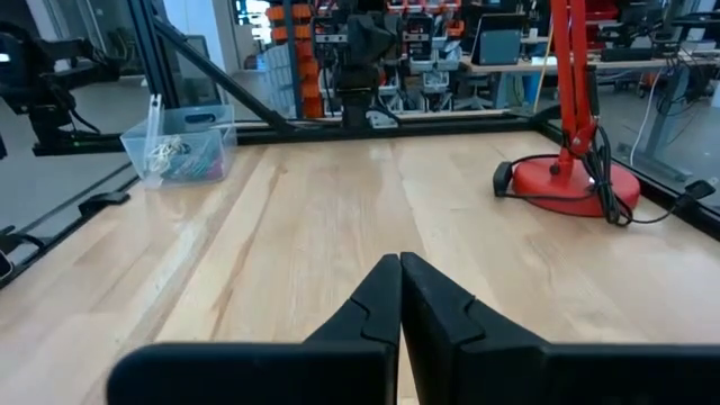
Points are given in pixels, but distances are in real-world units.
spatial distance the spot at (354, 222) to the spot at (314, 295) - 0.132 meters
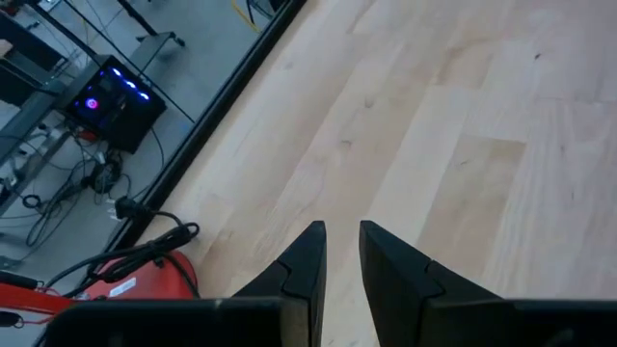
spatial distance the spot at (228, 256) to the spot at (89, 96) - 2.295 meters
